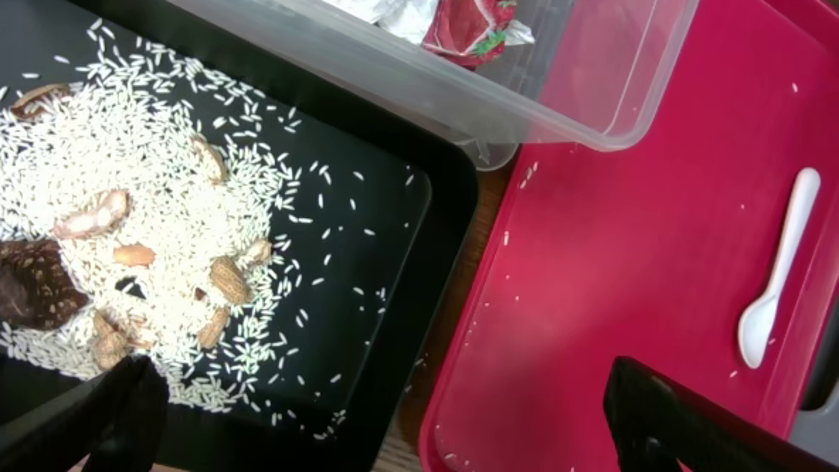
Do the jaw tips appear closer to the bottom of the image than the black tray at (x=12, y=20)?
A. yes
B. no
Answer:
A
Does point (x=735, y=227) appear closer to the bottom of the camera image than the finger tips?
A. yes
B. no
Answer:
B
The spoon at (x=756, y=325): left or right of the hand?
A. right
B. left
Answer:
A
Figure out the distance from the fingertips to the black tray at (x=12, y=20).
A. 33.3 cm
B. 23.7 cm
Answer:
B
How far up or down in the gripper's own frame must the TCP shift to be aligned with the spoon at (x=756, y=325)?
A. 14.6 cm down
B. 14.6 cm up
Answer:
A
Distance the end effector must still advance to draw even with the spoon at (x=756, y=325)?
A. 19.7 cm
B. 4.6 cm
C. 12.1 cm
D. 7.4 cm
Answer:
A
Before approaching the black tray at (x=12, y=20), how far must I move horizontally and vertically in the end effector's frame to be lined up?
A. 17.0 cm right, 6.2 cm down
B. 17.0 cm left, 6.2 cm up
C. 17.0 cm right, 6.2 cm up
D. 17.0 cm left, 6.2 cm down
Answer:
B
